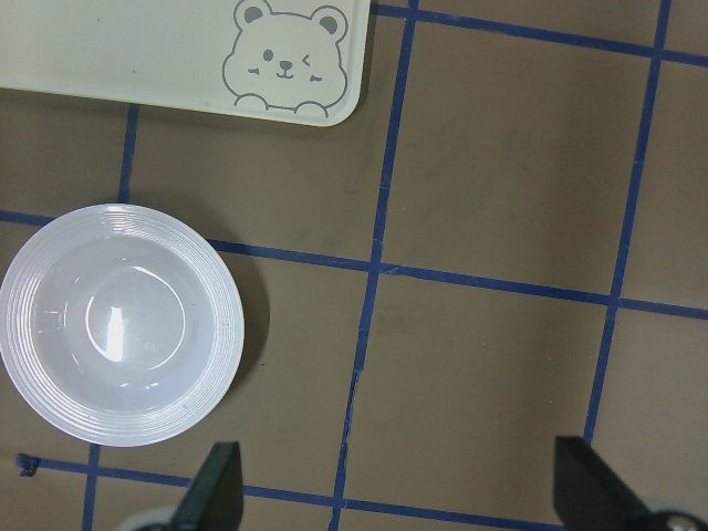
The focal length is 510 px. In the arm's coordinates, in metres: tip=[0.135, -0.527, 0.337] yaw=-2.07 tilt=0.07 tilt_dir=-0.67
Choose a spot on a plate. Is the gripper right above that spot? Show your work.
Plate: pixel (118, 324)
Spot straight below the gripper: (366, 317)
Error right in the picture ≈ -0.238 m
Error up in the picture ≈ -0.004 m
Picture right, in the arm's axes = (cos(yaw), sin(yaw)) = (cos(-2.07), sin(-2.07)) = (-0.479, -0.878)
Picture up, in the arm's axes = (-sin(yaw), cos(yaw)) = (0.878, -0.479)
Move = error right * picture right + error up * picture up = -0.238 * (-0.479, -0.878) + (-0.004) * (0.878, -0.479) = (0.110, 0.211) m
Target = tip + move = (0.135, -0.527) + (0.110, 0.211) = (0.245, -0.316) m
Length of the move = sqrt(0.110^2 + 0.211^2) = 0.238 m
Lined up (within 0.02 m)? 0.238 >= 0.02, so no
